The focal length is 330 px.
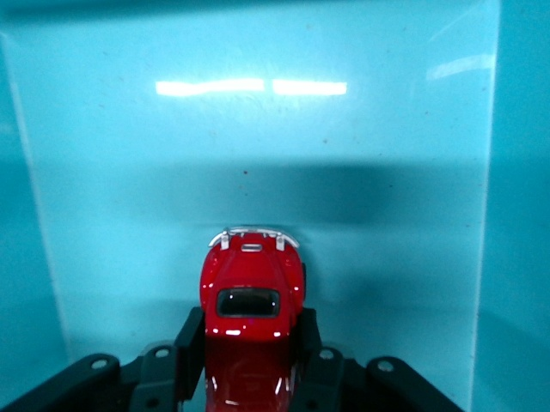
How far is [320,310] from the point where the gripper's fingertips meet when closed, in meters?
0.035

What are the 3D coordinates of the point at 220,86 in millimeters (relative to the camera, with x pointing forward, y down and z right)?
(150, -55, -26)

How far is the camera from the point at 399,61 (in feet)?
0.468

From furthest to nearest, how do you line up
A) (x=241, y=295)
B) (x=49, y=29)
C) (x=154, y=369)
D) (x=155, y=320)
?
(x=155, y=320)
(x=49, y=29)
(x=241, y=295)
(x=154, y=369)

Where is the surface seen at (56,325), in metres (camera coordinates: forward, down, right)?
(0.179, 0.064, -0.120)

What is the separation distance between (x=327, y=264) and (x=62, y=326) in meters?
0.150

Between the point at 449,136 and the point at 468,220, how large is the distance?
40 mm

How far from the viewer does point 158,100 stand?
153 millimetres

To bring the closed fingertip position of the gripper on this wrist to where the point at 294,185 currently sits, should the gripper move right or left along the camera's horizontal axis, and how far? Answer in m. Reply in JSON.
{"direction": "right", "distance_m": 0.019}

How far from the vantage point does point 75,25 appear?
14.7 cm

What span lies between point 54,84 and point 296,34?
0.377ft

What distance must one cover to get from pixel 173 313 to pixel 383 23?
17.2 centimetres

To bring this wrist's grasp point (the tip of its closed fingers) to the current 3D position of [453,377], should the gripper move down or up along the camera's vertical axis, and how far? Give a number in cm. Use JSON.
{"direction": "down", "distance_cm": 2.9}

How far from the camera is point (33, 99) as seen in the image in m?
0.158

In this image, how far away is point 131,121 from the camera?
0.512 feet

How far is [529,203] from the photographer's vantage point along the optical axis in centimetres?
12.5

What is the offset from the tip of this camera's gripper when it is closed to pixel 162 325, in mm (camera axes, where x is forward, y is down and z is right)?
(14, 4, -51)

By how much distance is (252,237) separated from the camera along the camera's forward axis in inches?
5.79

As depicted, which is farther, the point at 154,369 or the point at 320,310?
the point at 320,310

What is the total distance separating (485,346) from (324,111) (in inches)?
5.33

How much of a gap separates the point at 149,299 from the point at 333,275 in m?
0.098

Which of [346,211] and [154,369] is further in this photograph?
[346,211]

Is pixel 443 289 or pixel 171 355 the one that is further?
pixel 443 289

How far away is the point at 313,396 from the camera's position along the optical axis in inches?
3.51

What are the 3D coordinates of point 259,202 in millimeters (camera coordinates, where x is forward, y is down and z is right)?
(160, -3, -8)

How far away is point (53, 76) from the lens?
0.154 metres

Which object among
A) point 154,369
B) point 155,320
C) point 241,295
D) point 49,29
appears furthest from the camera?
point 155,320
